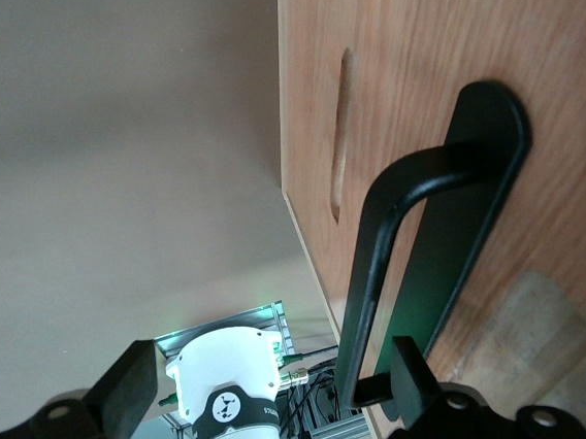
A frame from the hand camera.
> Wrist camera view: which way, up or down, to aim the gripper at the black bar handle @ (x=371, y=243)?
up
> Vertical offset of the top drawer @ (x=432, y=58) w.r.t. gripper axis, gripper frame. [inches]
4.1 inches up
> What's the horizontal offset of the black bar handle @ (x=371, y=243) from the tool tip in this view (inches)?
1.4 inches to the right
